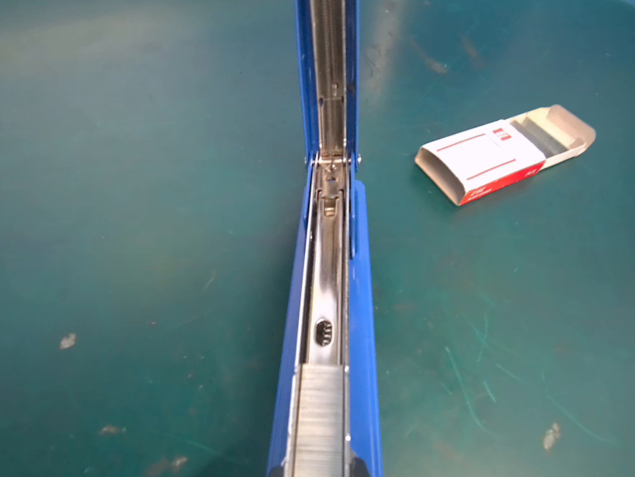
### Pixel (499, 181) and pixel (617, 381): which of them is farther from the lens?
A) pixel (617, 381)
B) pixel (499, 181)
B

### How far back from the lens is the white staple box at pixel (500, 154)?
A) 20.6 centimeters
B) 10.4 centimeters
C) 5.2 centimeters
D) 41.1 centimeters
A

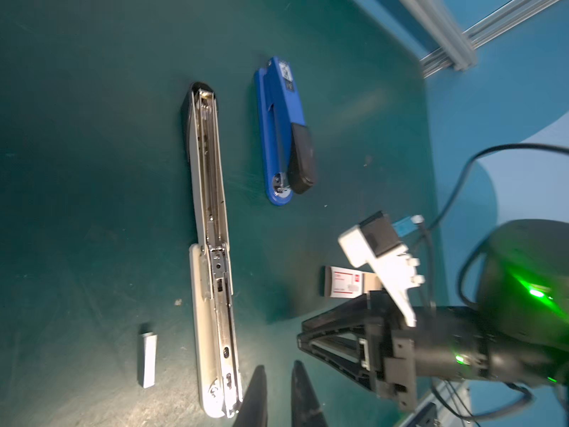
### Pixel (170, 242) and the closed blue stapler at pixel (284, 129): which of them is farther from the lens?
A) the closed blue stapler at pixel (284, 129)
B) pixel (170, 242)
A

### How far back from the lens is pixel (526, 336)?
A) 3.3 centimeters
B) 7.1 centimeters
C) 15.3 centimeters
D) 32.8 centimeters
C

